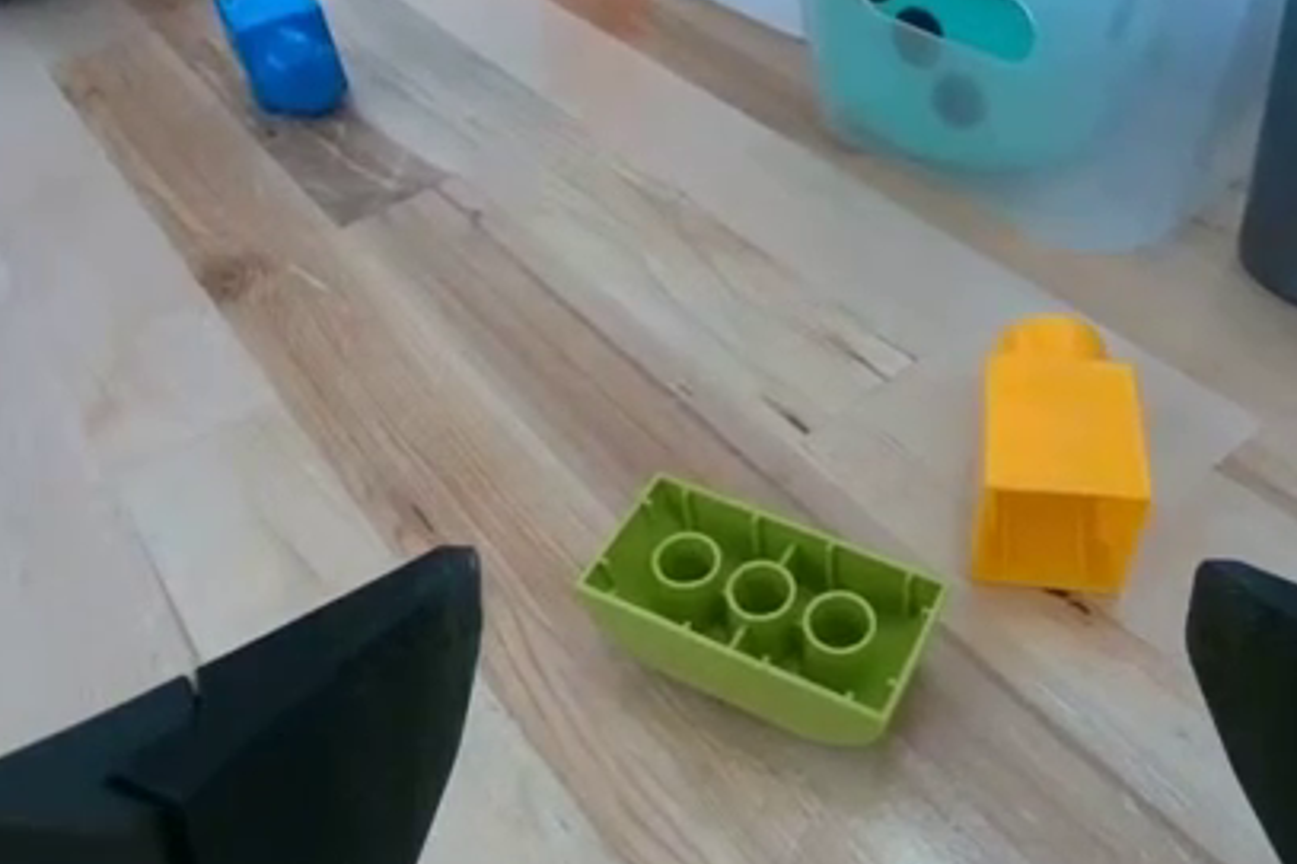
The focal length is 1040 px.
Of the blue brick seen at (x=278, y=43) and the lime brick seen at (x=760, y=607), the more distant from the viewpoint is the blue brick.
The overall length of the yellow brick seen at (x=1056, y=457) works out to 6 cm.
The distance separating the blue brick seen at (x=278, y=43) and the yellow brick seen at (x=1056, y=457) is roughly 30 cm.
